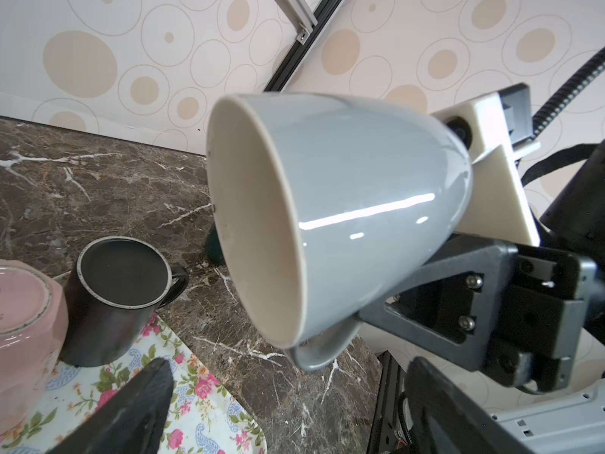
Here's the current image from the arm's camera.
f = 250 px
Question: Depth of the spot at (587, 245) from the viewer?
Answer: It's about 16.6 centimetres away.

Question: How far into the scene is the spot at (73, 171), counting from the camera?
Answer: I'd say 37.4 centimetres.

Question: In three-dimensional space, how far apart are the spot at (297, 50) and the spot at (143, 223)?
Answer: I'd say 58.8 centimetres.

Question: Can you tell me whether the spot at (514, 420) or the spot at (297, 50) is closer to the camera?
Answer: The nearer one is the spot at (514, 420).

Question: Estimate the distance that separates the spot at (73, 171) and the spot at (540, 345).
Answer: They're about 54.9 centimetres apart.

Question: what is distance between the spot at (514, 420) and the spot at (587, 245)
Answer: Looks like 29.8 centimetres.

Question: Check if the spot at (540, 345) is closer to camera than the spot at (293, 190).
Answer: nope

Question: What's the depth of the spot at (143, 223) in this frame?
Answer: Its depth is about 40.3 centimetres.

